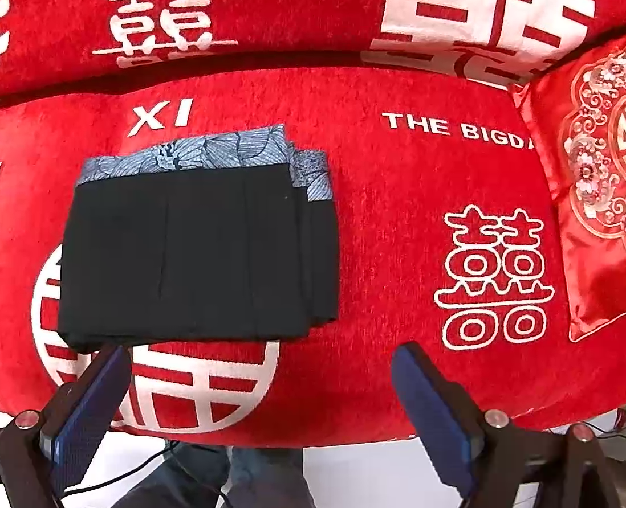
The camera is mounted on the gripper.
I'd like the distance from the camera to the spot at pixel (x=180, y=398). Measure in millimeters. I'd say 335 millimeters.
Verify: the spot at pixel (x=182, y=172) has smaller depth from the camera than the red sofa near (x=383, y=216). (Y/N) Y
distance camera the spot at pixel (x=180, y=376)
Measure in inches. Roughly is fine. It's about 13 inches away.
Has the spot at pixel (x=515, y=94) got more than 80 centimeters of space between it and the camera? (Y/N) N
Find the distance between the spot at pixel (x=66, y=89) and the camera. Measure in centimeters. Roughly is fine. Around 41 centimeters.
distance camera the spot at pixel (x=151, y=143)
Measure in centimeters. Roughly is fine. Maybe 40 centimeters.
